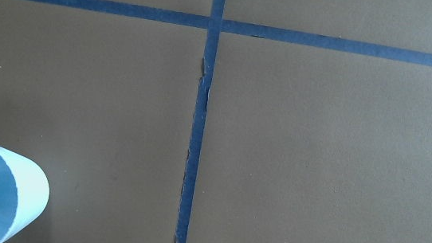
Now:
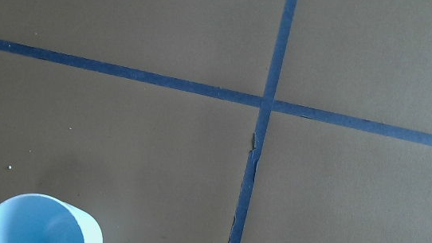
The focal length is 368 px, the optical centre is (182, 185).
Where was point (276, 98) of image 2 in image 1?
[224, 17]
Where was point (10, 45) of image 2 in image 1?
out of view
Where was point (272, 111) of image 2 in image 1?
[222, 32]
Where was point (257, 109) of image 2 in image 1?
[205, 31]
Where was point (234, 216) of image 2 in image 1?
[188, 149]
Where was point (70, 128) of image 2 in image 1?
[0, 66]
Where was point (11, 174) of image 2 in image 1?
out of view
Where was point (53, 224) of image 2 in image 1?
out of view
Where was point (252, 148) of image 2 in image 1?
[202, 75]
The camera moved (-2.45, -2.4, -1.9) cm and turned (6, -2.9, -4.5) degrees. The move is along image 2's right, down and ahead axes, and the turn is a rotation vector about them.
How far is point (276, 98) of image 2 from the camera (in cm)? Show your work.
In image 1: (224, 17)
Lens distortion: small
Without the rotation = (224, 17) rotated by (-6, 2.9, 4.5) degrees = (252, 65)
Parallax in y = 65 - 98 = -33 px
Pixels from centre = 65 - 185 = -120 px
Depth = (focal length × move down - pixels from centre × move ahead) / parallax = (368 × (-2.4) - (-120) × (-1.9)) / (-33) = (-883.2 - 228) / (-33) = -1111.2 / (-33) = 33.7 cm
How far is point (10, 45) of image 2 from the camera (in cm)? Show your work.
In image 1: out of view, so can't triangulate
Estimated depth ≈ 34.2 cm
